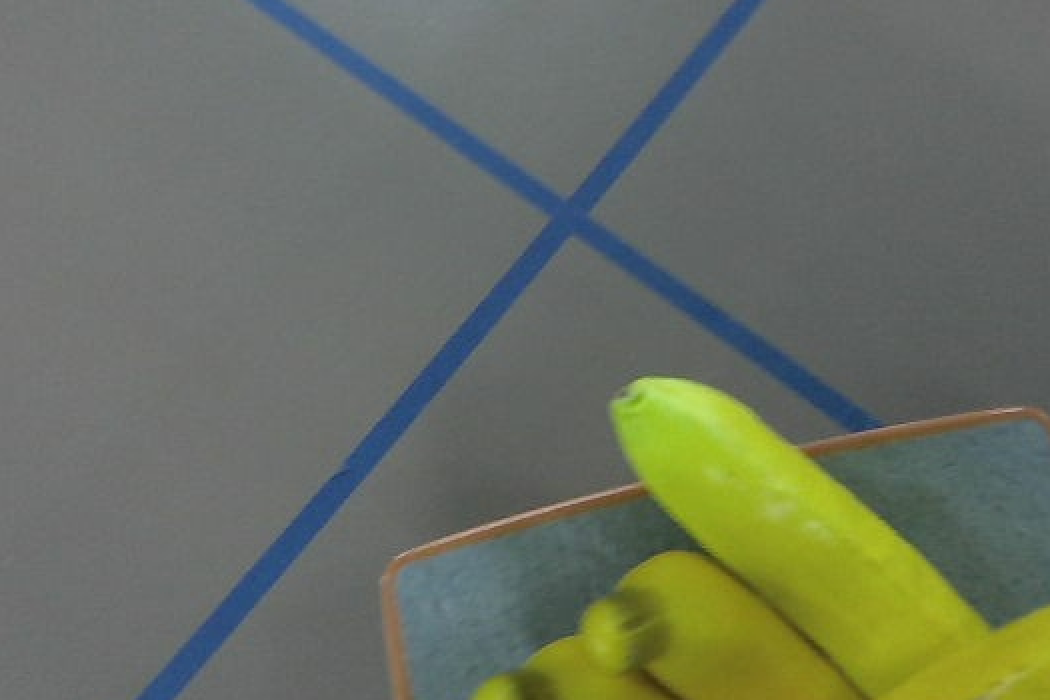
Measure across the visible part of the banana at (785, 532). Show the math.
Actual size ~ 3.6 cm
Opposite edges: (743, 579), (833, 480)
Size in pixels = sqrt((833 - 743)**2 + (579 - 480)**2) = 134 px
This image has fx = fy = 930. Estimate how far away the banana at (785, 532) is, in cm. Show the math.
Depth = focal length * actual size / size in pixels = 930 * 3.6 / 134 = 25.0 cm
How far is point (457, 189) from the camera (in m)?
0.379
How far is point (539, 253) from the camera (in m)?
0.369
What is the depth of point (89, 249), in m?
0.376
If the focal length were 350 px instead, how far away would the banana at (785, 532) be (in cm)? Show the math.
Depth = focal length * actual size / size in pixels = 350 * 3.6 / 134 = 9.4 cm
